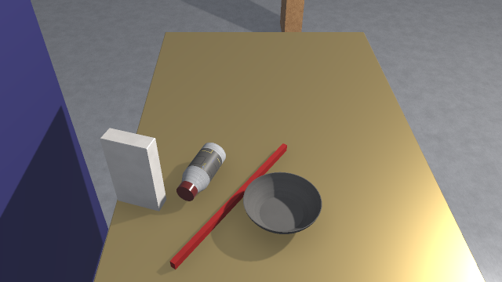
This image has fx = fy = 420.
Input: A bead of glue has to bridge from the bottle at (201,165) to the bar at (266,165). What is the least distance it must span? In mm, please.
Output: 42 millimetres
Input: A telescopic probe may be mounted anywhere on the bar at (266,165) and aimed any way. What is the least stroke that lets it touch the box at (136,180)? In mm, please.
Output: 79 millimetres
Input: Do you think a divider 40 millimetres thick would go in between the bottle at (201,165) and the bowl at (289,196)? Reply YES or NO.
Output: YES
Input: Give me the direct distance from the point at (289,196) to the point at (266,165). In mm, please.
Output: 71 millimetres
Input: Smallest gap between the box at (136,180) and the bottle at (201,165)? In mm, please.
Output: 18 millimetres
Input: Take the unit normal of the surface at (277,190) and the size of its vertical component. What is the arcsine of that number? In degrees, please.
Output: 48°
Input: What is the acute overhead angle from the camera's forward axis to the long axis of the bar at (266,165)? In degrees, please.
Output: 34°
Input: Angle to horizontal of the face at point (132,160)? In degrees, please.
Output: 90°
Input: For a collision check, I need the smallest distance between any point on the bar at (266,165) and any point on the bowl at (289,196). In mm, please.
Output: 19 millimetres
